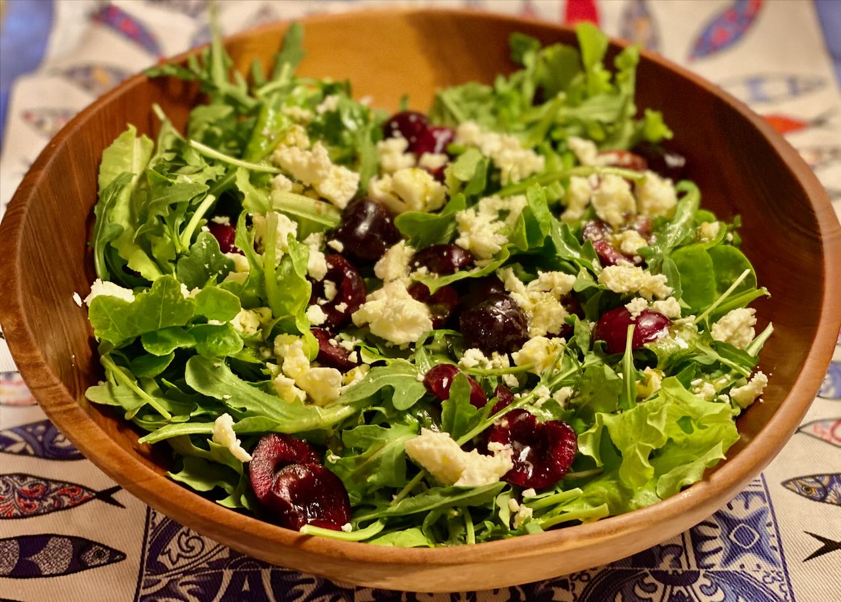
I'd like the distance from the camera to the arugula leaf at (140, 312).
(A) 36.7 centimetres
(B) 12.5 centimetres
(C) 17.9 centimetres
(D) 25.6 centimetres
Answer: (A)
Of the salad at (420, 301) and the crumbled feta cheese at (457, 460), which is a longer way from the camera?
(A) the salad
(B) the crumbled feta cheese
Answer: (A)
